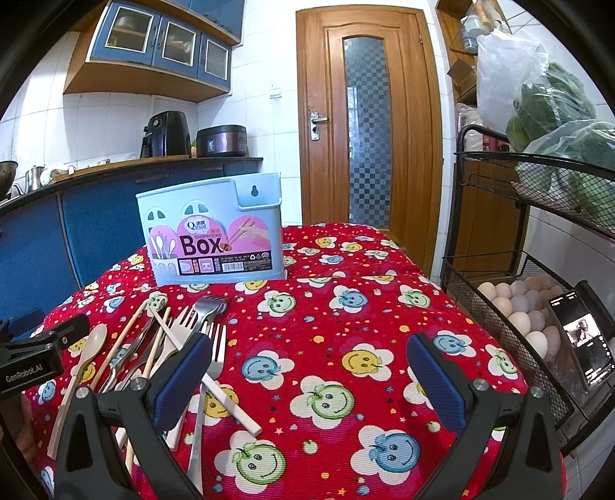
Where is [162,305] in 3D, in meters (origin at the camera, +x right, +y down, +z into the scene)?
(-0.164, 0.043, 0.226)

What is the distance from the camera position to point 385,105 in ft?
3.564

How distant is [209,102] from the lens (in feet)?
4.266

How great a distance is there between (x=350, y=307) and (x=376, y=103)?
1365 mm

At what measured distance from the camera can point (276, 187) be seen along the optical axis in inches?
11.62

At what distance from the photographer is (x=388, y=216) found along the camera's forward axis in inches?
53.55

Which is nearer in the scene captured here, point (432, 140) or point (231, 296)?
point (231, 296)

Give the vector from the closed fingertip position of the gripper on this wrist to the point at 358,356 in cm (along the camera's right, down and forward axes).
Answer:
(3.6, 3.0, 3.6)

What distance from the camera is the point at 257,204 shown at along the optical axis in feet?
1.000

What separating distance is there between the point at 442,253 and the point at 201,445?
1547mm

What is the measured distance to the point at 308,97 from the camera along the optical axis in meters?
1.155

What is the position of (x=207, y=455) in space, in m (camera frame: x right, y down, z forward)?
(-0.057, 0.107, 0.092)

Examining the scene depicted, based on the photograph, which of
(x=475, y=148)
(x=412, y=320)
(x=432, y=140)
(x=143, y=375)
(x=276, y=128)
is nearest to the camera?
(x=143, y=375)

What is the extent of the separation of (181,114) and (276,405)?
129.4 centimetres

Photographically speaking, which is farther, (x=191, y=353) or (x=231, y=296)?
(x=231, y=296)

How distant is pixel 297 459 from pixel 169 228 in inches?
10.55

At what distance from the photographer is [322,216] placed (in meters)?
1.449

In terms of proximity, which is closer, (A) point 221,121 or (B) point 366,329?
(B) point 366,329

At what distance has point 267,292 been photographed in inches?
10.01

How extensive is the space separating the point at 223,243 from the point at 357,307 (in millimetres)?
164

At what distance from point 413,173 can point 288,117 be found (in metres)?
0.841

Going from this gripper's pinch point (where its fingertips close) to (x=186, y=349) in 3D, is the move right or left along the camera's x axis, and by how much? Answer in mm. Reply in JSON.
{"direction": "left", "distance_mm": 50}

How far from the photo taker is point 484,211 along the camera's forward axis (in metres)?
0.714

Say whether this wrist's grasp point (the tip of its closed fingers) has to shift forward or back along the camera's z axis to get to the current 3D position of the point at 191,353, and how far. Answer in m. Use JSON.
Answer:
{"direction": "back", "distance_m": 0.048}

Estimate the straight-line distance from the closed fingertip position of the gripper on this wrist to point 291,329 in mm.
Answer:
78

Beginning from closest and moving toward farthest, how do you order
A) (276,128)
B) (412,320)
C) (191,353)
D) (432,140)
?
(191,353) → (412,320) → (432,140) → (276,128)

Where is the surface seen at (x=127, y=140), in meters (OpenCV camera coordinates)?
(-0.993, -0.692, 0.863)
